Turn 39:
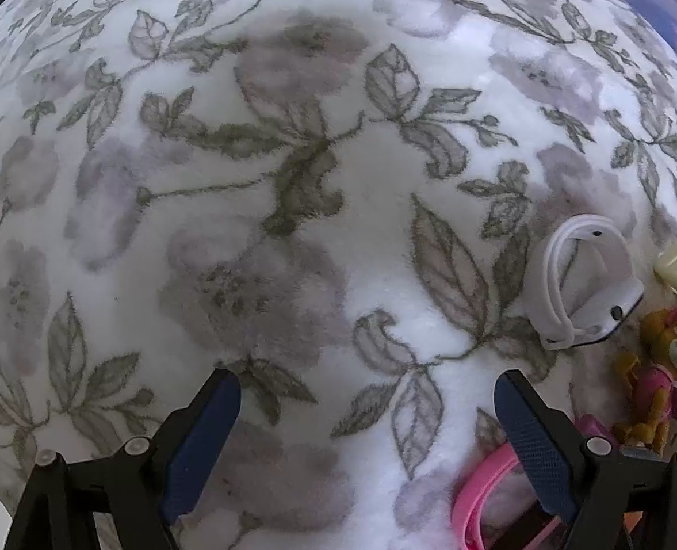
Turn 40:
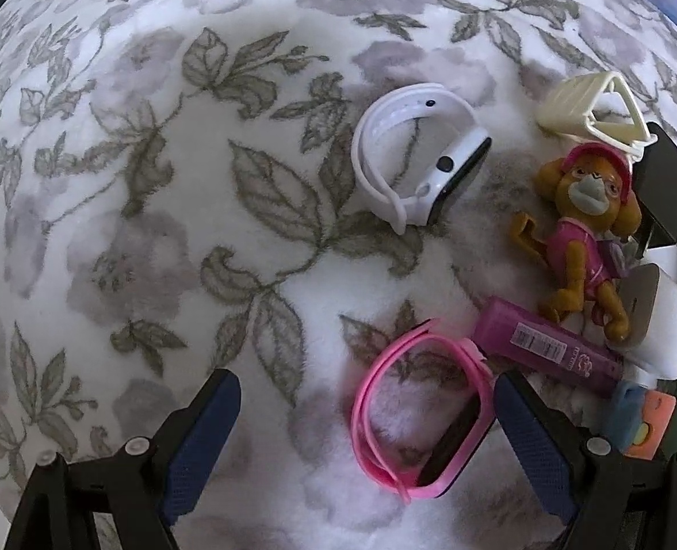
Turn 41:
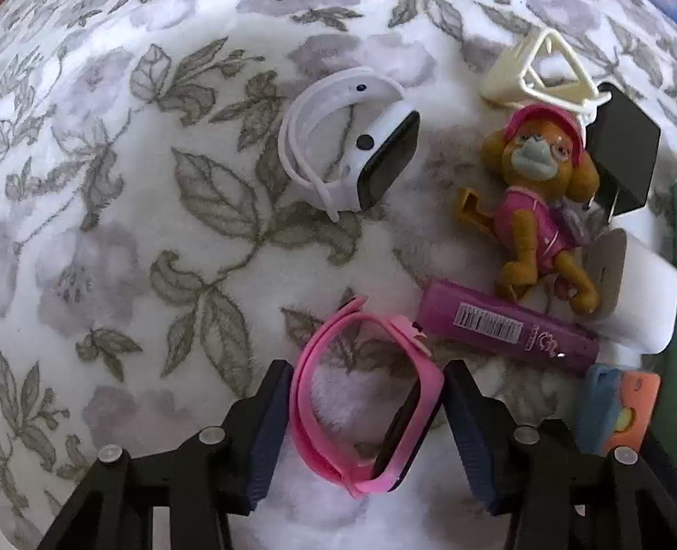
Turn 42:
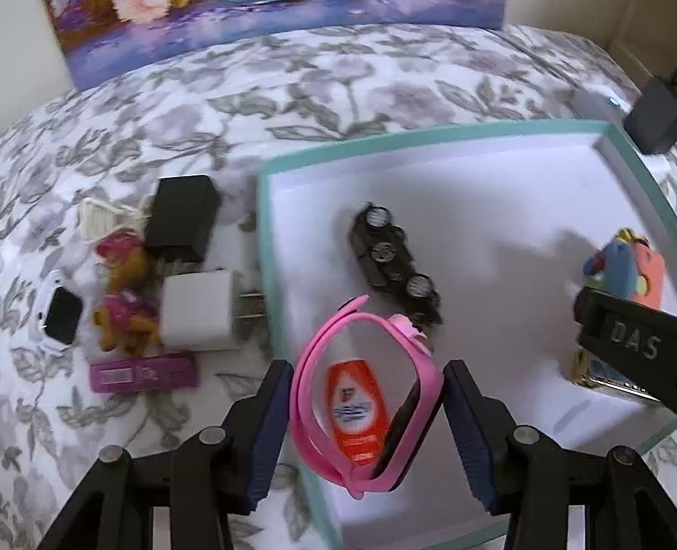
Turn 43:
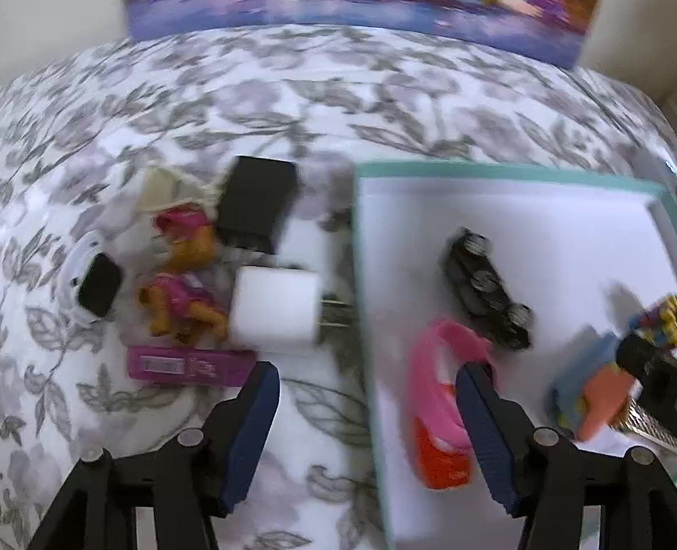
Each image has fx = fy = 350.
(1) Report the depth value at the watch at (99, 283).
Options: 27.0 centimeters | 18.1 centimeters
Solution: 18.1 centimeters
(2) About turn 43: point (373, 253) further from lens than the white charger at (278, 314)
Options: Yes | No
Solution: Yes
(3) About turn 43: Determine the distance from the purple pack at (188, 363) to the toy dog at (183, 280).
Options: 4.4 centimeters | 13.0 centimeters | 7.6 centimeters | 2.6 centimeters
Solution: 4.4 centimeters
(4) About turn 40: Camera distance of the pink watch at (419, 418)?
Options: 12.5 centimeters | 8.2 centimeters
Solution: 12.5 centimeters
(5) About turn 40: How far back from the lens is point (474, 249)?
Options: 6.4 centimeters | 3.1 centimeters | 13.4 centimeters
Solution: 13.4 centimeters
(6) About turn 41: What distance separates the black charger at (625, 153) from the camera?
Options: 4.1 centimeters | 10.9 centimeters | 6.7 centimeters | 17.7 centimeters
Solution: 10.9 centimeters
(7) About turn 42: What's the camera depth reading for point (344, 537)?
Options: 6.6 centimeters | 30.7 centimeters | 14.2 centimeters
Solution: 14.2 centimeters
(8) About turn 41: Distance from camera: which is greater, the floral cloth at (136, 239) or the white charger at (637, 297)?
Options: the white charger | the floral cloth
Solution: the floral cloth
